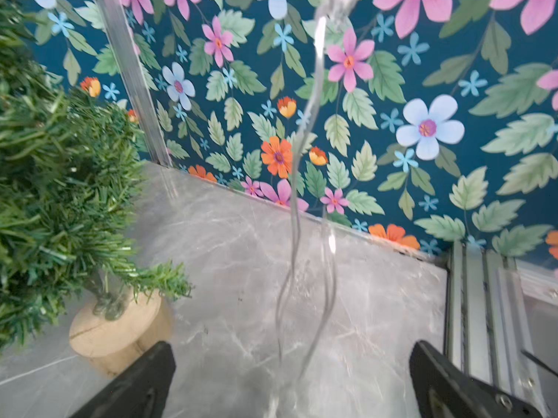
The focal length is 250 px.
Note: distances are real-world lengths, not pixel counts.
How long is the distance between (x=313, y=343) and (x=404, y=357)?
11.3 centimetres

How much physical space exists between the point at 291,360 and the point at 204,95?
485 mm

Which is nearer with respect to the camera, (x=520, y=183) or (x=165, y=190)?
(x=520, y=183)

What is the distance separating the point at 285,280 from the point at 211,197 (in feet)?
0.819

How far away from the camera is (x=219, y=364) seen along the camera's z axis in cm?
29.6

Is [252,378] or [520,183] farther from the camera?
[520,183]

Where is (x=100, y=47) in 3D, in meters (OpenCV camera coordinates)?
(-0.360, -0.307, 0.537)

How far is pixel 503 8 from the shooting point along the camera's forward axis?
25.5cm

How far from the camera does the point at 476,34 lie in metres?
0.277

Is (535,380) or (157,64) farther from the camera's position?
(157,64)

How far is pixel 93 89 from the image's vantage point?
0.549 meters

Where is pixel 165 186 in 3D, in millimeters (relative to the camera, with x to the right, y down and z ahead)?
(-250, -47, 577)

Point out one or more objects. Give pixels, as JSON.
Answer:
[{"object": "string light", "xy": [301, 143]}]

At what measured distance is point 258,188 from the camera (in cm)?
59.3

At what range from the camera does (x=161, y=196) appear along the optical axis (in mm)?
554

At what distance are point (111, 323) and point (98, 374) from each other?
0.062 m

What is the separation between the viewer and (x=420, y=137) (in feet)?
1.199

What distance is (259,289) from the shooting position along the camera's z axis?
371 millimetres
